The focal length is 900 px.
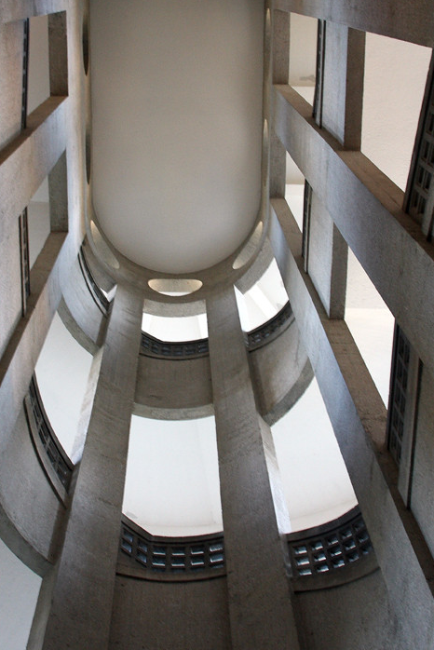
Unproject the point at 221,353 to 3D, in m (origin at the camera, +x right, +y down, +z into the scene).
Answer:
(0.05, 0.37, 11.74)

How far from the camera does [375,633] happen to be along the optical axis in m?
6.39

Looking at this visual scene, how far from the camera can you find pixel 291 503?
16.8m

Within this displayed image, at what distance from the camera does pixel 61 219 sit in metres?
10.7

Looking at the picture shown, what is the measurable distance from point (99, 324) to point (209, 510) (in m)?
7.66

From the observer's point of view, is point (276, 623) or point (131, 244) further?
point (131, 244)

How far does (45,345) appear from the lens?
1432 centimetres

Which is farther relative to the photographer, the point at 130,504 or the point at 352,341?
the point at 130,504

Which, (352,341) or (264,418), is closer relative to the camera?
(352,341)

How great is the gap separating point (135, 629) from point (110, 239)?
8437mm

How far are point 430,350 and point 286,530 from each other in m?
4.02

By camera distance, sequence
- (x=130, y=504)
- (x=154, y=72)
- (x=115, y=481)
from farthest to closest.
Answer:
(x=130, y=504), (x=154, y=72), (x=115, y=481)

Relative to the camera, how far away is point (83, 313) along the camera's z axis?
11.6 metres

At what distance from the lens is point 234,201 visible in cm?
1459

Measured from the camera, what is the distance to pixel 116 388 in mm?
10610

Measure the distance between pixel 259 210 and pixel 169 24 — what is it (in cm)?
324

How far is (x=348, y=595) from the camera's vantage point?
6900 mm

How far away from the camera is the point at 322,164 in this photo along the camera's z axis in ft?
25.6

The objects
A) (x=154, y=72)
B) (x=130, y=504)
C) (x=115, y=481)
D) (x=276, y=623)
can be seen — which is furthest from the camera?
(x=130, y=504)

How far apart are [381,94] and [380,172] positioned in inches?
209

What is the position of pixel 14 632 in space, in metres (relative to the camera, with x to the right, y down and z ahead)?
(-2.42, 3.68, 10.78)

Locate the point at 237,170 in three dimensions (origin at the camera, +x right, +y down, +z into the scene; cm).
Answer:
(33, -246, 1442)

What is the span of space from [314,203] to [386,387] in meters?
6.16
